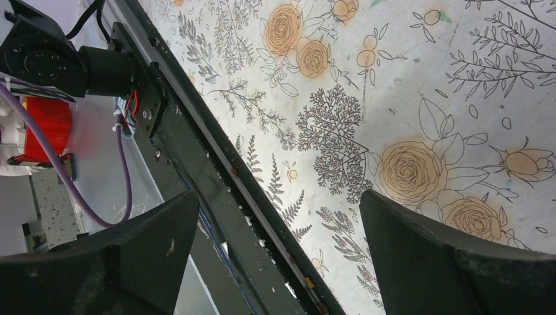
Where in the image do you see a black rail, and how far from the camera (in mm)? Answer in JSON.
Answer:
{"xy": [216, 177], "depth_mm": 304}

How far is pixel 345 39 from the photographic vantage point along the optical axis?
0.631ft

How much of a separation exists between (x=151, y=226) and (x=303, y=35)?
17.8cm

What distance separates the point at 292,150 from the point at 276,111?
3.7 centimetres

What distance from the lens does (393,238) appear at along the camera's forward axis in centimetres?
10.5

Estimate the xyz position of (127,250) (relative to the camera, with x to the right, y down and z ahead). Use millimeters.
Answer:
(-44, 26, 81)

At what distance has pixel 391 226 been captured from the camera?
10.8 cm

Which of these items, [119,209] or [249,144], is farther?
[119,209]

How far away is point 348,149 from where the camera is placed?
0.198 meters

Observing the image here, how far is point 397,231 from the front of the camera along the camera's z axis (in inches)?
4.04

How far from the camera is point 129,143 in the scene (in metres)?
0.453

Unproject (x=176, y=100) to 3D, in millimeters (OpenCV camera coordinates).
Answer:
(-129, -74, 348)

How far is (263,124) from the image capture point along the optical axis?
251mm

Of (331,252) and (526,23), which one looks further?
(331,252)

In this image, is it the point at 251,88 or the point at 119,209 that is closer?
the point at 251,88

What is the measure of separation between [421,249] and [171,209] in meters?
0.091

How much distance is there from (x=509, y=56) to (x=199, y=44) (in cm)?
27.2

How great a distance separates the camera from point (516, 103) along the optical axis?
135 mm
